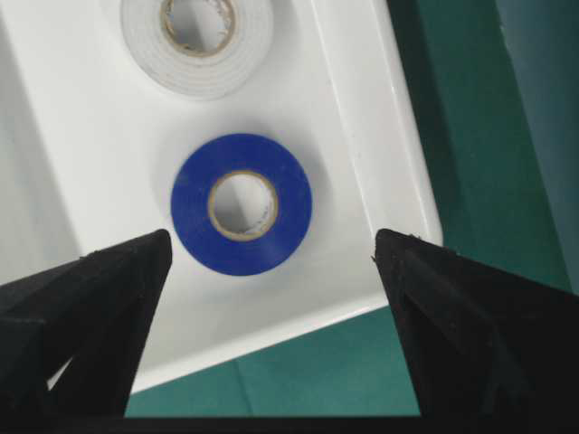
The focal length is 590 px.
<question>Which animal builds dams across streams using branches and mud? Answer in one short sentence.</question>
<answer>Beavers build dams from branches and mud.</answer>
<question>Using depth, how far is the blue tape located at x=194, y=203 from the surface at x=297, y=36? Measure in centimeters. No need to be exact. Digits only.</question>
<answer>11</answer>
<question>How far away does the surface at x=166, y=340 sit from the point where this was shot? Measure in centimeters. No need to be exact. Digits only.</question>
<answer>31</answer>
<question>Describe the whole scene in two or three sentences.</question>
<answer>A white tray with raised edges sits at an angle on a green surface. Inside it are a blue roll of tape and a white or pale grey roll that is cut off by the top of the photo. Two black gripper fingers reach in from the lower left and lower right, open and empty.</answer>
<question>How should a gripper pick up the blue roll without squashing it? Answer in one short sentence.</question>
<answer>Close gently on opposite sides of its outer edge, then lift straight up.</answer>
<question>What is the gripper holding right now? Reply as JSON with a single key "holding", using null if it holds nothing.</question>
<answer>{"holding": null}</answer>
